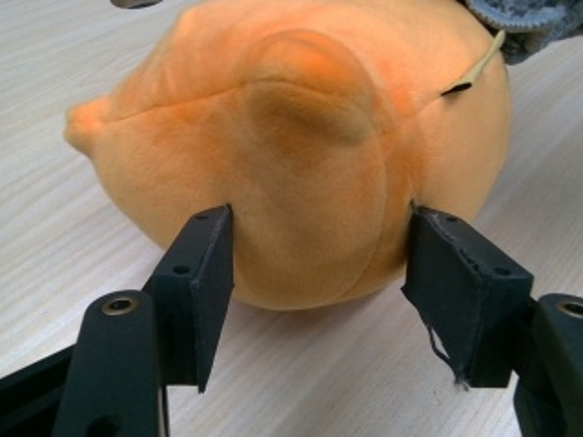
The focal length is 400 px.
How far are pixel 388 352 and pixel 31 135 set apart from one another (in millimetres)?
228

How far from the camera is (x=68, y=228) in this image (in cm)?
18.8

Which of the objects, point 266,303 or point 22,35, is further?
point 22,35

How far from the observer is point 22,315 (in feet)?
0.527

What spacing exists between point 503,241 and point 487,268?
123 mm

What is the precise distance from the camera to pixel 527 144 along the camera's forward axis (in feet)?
0.717

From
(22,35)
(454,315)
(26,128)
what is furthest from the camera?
(22,35)

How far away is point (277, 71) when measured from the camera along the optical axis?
85 mm

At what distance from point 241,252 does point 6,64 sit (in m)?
0.279

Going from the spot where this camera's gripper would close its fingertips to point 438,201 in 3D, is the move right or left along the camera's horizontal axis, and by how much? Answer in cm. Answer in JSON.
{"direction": "right", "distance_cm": 2.8}

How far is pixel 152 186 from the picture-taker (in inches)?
4.29

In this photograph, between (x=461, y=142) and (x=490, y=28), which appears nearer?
(x=461, y=142)

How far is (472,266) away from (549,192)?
157mm

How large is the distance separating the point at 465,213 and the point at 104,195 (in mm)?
169

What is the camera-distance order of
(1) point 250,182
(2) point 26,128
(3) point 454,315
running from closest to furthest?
(3) point 454,315
(1) point 250,182
(2) point 26,128

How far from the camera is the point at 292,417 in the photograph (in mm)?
138

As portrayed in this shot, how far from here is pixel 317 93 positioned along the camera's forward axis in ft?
0.277

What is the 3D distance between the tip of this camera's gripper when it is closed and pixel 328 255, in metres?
0.005

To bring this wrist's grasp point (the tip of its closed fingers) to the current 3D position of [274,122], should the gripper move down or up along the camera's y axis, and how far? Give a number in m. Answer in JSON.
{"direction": "up", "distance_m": 0.028}

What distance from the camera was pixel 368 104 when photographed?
8.9cm

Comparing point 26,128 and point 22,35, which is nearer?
point 26,128

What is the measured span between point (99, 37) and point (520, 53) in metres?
0.283

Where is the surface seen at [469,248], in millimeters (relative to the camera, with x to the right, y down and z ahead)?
(36, 6, 80)

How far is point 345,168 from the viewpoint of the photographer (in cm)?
10.9

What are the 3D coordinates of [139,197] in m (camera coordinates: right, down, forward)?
(-0.044, -0.006, 0.113)

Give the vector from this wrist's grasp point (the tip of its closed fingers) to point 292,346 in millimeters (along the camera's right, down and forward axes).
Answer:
(-9, 43, 40)

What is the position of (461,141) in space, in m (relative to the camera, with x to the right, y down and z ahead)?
(0.047, -0.021, 0.109)
